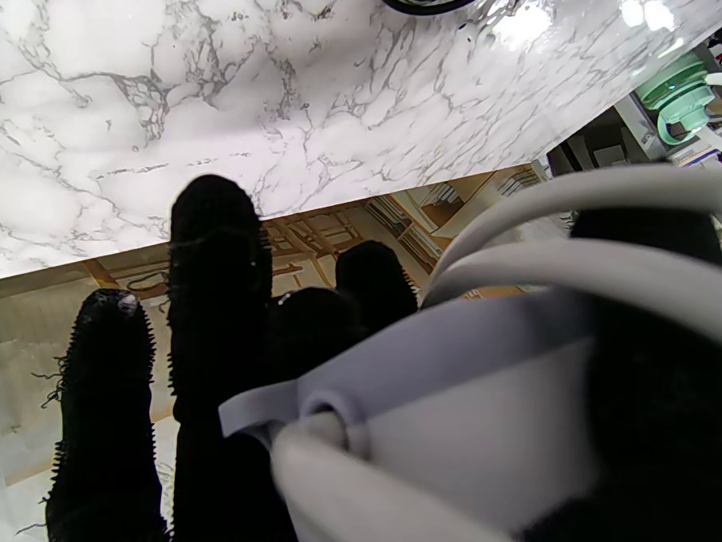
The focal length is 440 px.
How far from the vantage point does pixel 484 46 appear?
0.39 m

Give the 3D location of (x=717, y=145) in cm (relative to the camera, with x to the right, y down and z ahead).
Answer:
(61.7, -21.7, 79.2)

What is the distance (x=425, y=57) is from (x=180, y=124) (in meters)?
0.20

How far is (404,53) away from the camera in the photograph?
1.119ft

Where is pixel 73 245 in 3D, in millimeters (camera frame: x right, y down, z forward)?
(-256, -23, 372)

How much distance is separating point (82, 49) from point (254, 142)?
0.16 metres

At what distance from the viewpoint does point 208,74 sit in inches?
10.44

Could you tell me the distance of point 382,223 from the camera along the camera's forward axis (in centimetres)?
102.9

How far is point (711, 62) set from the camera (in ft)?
2.25

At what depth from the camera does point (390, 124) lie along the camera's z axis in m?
0.44

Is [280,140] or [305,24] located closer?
[305,24]

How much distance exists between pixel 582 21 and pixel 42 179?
477mm

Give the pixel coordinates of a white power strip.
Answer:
[472, 433]

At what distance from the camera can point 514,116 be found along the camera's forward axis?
22.64 inches

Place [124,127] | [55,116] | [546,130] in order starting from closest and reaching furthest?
[55,116] < [124,127] < [546,130]

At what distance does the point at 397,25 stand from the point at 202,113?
148 mm

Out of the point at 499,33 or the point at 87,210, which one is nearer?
the point at 87,210

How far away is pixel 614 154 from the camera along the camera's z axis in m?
2.58
